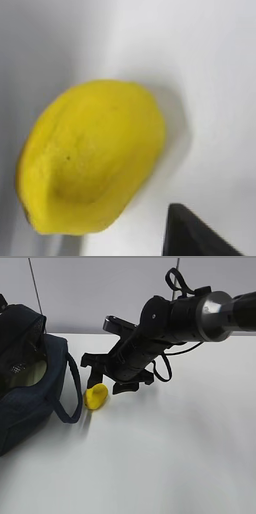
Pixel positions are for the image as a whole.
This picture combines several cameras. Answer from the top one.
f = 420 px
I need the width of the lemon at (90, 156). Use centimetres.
I'd put it at 6.5cm.
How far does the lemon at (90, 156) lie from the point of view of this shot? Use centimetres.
The depth is 14.1cm.
